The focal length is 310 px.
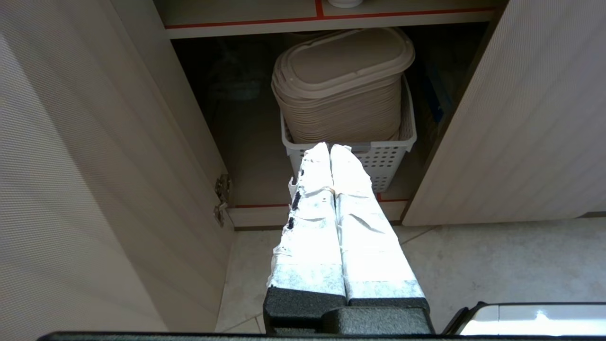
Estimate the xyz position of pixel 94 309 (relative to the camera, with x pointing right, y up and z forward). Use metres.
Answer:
(-0.207, -0.133, 0.300)

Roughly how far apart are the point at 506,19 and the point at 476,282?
577mm

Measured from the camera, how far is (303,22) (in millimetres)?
428

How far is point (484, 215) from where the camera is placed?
0.68 m

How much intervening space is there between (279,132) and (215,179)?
0.30m

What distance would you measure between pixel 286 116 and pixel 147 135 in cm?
26.4

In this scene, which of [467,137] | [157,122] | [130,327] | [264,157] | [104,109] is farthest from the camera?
[264,157]

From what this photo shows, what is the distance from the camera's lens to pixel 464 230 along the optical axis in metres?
0.75

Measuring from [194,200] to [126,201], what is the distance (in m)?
0.17

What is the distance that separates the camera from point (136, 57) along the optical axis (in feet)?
1.17

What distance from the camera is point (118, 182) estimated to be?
32.7 cm

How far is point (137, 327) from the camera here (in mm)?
366

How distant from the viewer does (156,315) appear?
1.334ft

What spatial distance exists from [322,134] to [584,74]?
0.38 m

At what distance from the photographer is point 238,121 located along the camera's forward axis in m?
0.90

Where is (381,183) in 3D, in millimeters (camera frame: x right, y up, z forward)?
(175, -17, 697)

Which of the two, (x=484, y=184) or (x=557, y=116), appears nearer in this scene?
(x=557, y=116)

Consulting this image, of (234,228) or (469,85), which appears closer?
(469,85)

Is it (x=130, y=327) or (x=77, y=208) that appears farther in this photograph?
(x=130, y=327)

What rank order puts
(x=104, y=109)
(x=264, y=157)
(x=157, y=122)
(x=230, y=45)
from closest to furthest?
(x=104, y=109), (x=157, y=122), (x=264, y=157), (x=230, y=45)

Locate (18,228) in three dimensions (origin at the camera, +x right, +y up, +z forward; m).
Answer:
(-0.212, -0.039, 0.225)

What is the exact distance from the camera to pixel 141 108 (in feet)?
1.20

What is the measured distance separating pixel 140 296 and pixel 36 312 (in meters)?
0.14
